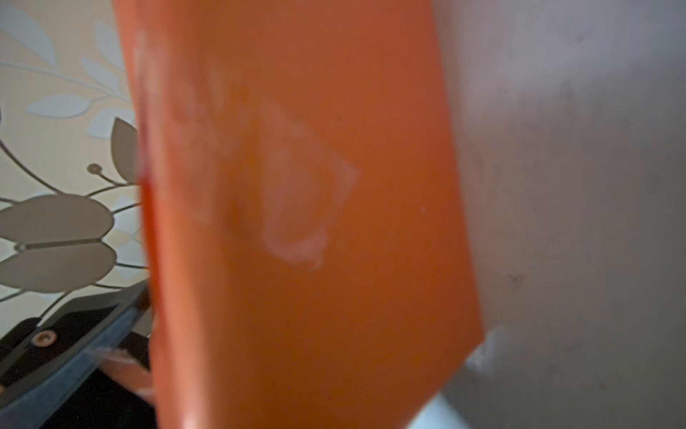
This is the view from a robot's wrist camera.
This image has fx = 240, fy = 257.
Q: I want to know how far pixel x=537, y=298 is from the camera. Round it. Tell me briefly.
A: Pixel x=537, y=298 is at a depth of 6 centimetres.
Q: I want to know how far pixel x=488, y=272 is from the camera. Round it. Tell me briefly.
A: Pixel x=488, y=272 is at a depth of 7 centimetres.
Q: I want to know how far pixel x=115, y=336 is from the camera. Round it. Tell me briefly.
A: Pixel x=115, y=336 is at a depth of 9 centimetres.
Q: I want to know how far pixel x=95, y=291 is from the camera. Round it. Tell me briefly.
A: Pixel x=95, y=291 is at a depth of 43 centimetres.
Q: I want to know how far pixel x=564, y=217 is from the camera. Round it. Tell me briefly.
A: Pixel x=564, y=217 is at a depth of 6 centimetres.
